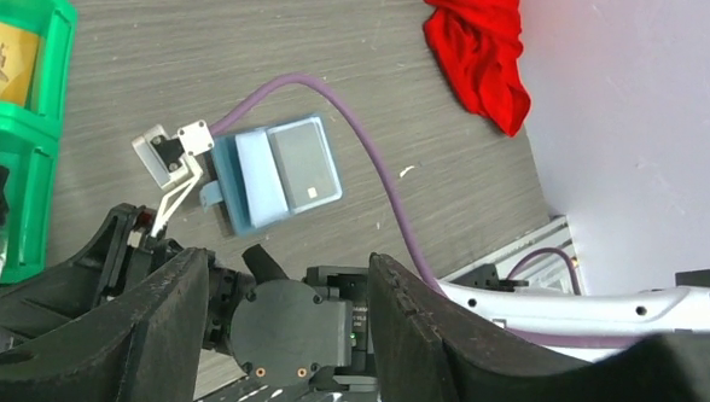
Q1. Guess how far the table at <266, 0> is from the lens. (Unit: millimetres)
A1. The camera is separated from the table at <266, 0> by 601 mm.

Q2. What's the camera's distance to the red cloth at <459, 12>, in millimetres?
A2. The distance from the camera to the red cloth at <459, 12> is 772 mm.

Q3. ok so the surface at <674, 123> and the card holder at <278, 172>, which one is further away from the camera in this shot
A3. Of the pair the surface at <674, 123> and the card holder at <278, 172>, the one farther out is the surface at <674, 123>.

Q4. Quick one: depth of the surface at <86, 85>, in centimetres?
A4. Along the camera's viewing axis, the surface at <86, 85> is 46.6 cm out.

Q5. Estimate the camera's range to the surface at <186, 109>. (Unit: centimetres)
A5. Looking through the camera, the surface at <186, 109> is about 52.6 cm away.

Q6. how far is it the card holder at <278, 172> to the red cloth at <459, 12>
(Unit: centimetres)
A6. From the card holder at <278, 172> to the red cloth at <459, 12> it is 39.4 cm.

